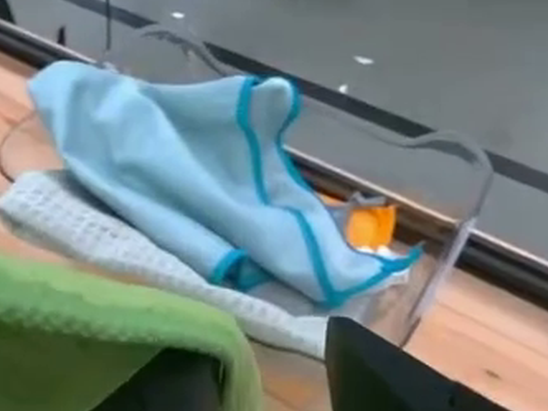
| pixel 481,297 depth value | 0.38 meters |
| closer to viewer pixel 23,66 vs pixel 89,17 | pixel 23,66 |
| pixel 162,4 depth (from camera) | 2.23 meters |
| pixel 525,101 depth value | 1.88 meters |
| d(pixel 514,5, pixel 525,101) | 0.57 meters |
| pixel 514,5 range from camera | 2.23 meters |
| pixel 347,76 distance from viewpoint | 1.95 meters |
